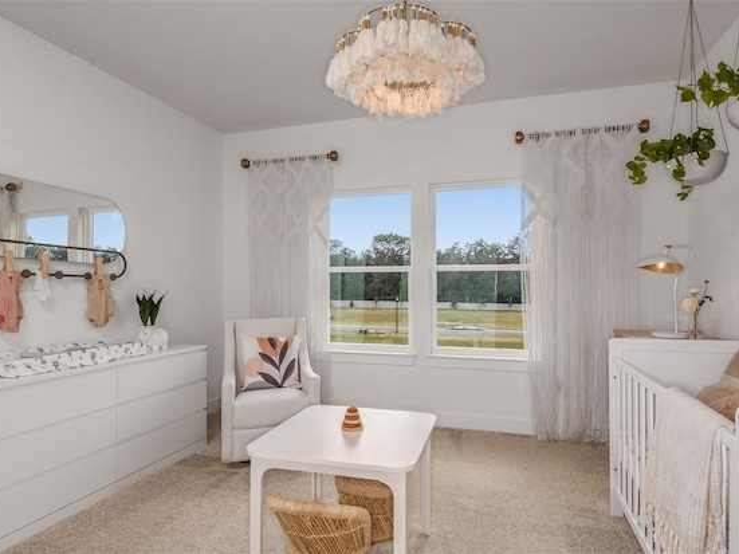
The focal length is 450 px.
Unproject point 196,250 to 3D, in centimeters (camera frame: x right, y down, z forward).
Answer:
(-153, -24, 397)

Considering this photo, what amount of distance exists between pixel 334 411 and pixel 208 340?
7.24ft

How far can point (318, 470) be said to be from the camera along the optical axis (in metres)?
1.68

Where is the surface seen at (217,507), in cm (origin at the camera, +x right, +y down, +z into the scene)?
(-79, 120, 234)

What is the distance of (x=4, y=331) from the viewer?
244cm

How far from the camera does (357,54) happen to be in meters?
1.48

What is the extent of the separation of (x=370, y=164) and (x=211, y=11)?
5.75 ft

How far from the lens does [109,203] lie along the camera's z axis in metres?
3.10

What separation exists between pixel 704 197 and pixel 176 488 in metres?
3.73

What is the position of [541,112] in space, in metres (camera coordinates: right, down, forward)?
(1.34, -1.28, 3.45)

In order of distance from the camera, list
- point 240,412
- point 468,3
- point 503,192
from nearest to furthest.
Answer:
point 468,3, point 240,412, point 503,192

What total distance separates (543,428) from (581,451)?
30cm

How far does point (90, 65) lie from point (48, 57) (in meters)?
0.28

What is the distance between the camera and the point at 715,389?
176 centimetres

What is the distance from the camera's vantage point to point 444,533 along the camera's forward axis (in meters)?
2.08

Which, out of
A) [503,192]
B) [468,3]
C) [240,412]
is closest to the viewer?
[468,3]

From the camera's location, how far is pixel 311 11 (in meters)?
2.39

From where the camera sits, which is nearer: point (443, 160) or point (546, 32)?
point (546, 32)

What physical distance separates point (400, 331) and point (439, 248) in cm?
79

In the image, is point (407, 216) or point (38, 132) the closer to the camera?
point (38, 132)

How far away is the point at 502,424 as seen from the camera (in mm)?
3498

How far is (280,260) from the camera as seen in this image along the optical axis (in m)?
4.03
